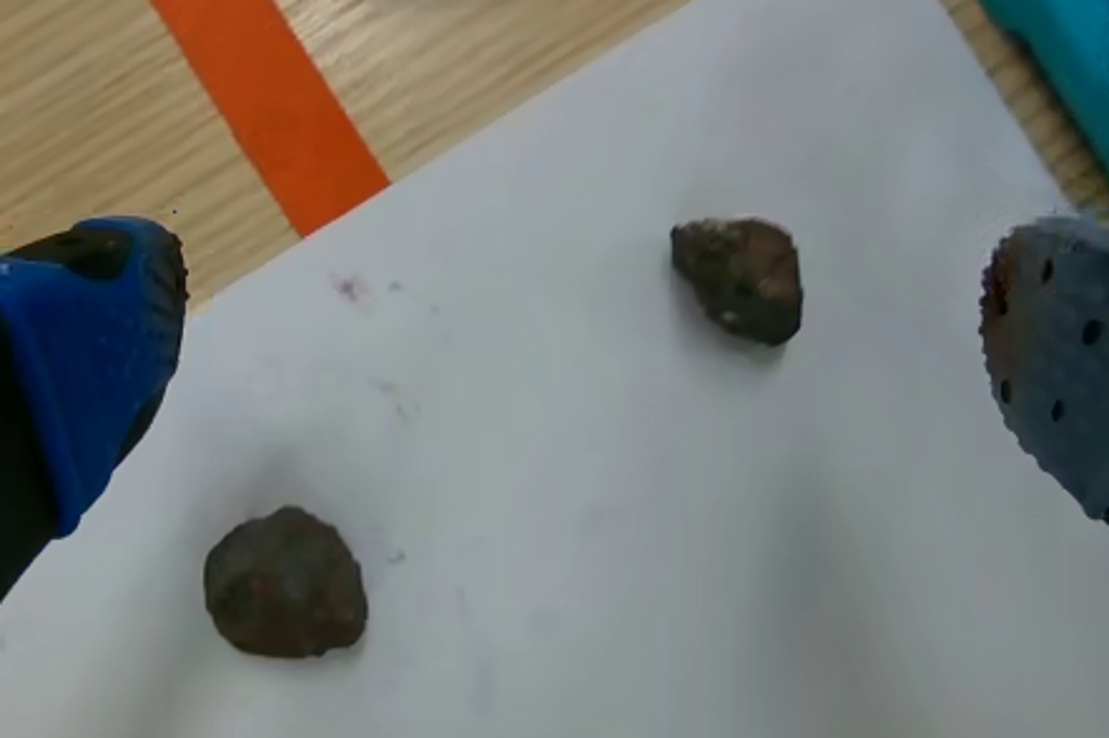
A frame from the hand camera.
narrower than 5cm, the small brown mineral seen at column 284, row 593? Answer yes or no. yes
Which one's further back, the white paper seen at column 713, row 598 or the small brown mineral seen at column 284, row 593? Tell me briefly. The white paper is the more distant one.
